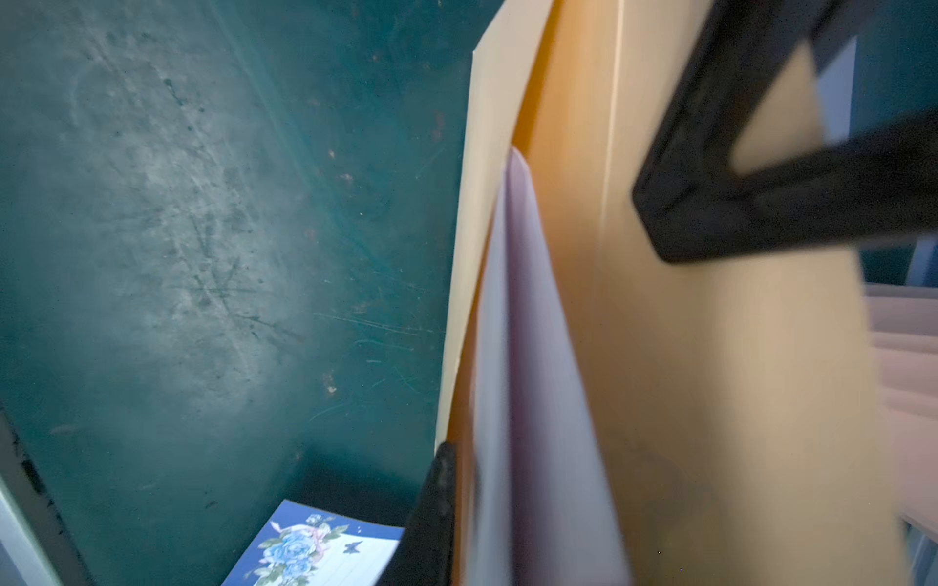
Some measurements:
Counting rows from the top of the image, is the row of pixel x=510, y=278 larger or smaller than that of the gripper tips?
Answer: Smaller.
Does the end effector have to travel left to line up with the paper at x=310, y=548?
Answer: Yes.
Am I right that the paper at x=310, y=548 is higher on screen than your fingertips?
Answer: No.
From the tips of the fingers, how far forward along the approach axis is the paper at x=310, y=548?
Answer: 0.037 metres.
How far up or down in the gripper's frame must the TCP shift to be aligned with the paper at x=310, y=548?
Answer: 0.120 metres down.
